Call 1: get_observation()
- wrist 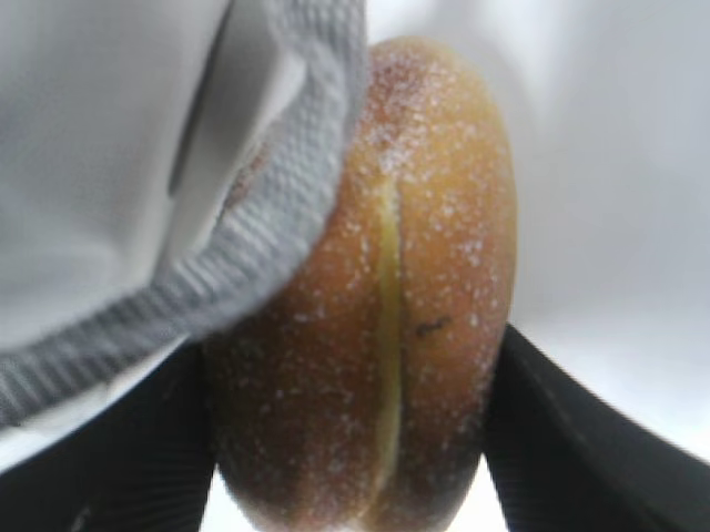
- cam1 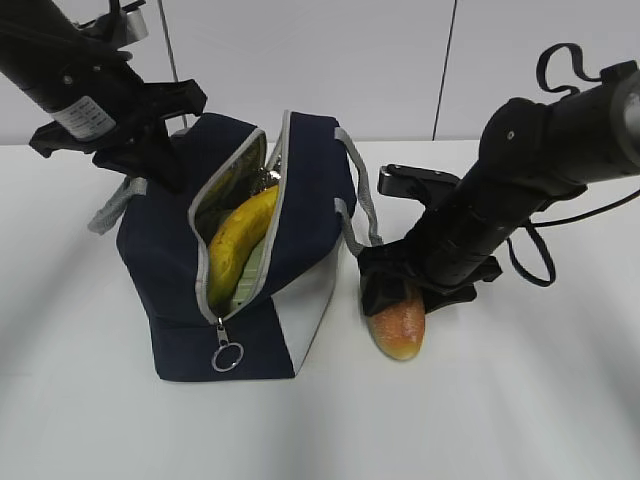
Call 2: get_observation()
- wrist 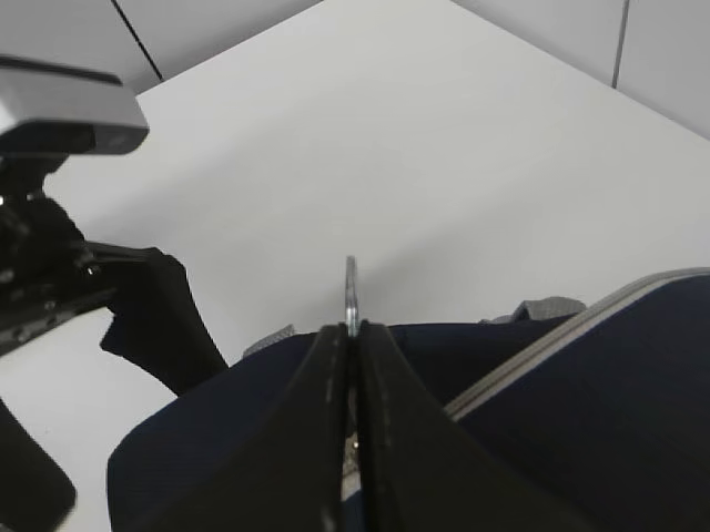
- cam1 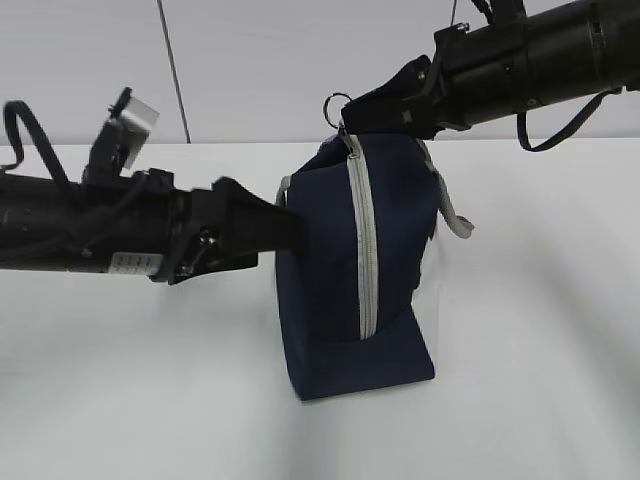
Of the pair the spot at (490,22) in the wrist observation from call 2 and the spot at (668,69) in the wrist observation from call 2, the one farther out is the spot at (490,22) in the wrist observation from call 2.
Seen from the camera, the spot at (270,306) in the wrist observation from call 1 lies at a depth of nine centimetres.
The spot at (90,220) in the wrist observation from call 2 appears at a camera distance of fifty-nine centimetres.
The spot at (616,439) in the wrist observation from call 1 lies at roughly seven centimetres from the camera.
